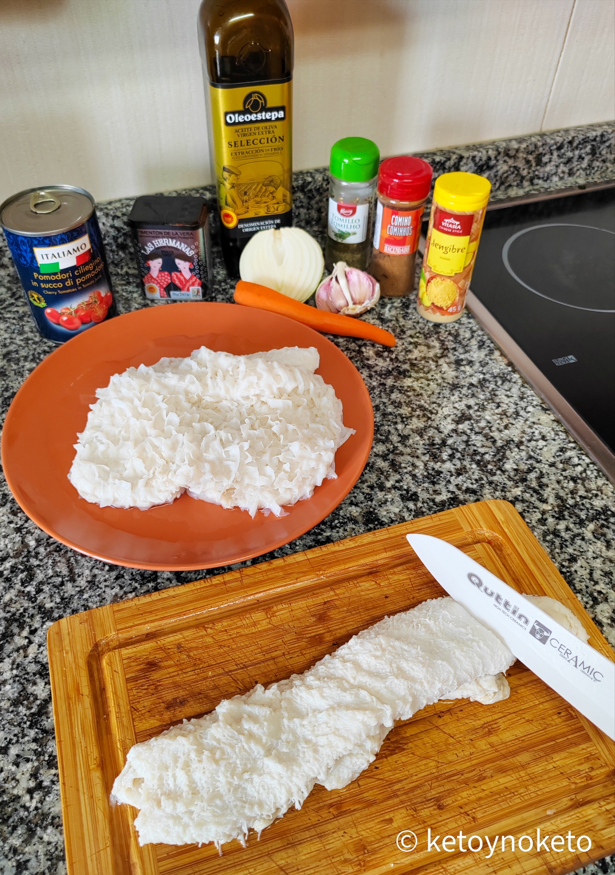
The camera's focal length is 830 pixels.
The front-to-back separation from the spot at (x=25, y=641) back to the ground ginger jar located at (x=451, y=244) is 130 millimetres.
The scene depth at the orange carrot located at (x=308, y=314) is 661 millimetres.
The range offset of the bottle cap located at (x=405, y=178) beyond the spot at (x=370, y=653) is 145 millimetres.
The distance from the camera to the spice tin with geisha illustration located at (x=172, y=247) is 642 millimetres.
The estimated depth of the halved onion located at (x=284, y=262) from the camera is 677 millimetres.
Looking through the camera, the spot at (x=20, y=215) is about 585 millimetres away.
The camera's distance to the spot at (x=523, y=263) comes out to 737 millimetres.
